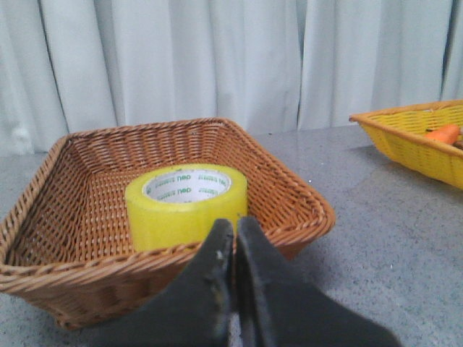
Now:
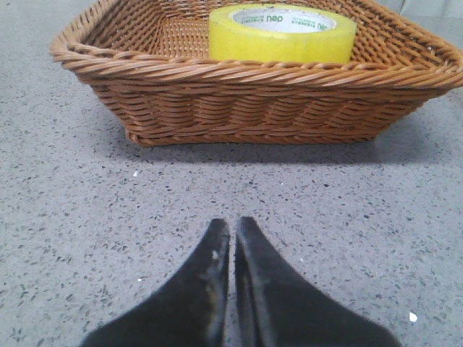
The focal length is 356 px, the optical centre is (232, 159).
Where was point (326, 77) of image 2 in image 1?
hidden
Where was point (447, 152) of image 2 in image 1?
[338, 275]
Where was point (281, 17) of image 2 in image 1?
[189, 176]
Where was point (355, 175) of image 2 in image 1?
hidden
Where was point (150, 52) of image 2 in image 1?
[76, 219]
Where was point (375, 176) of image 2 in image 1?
hidden
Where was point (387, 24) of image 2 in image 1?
[272, 171]
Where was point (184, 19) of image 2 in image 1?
[109, 172]
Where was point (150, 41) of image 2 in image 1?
[77, 208]
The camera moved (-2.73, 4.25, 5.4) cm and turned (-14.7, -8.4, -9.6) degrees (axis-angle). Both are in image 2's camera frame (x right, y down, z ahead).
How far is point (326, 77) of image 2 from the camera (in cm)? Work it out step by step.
Same point in image 1: hidden, so can't triangulate
Depth by eye ~ 18.3 cm
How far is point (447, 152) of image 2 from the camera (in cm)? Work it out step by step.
Same point in image 1: (338, 275)
Lens distortion: small
Without the rotation = (338, 275) rotated by (14.7, 8.4, 9.6) degrees = (376, 203)
Disparity in x = 376 - 447 = -71 px
Pixels from centre = 376 - 232 = 144 px
Depth = (focal length * move right - pixels from centre * move ahead) / disparity = (356 * (-2.73) - 144 * 5.4) / (-71) = (-971.88 - 777.6) / (-71) = -1749.48 / (-71) = 24.6 cm
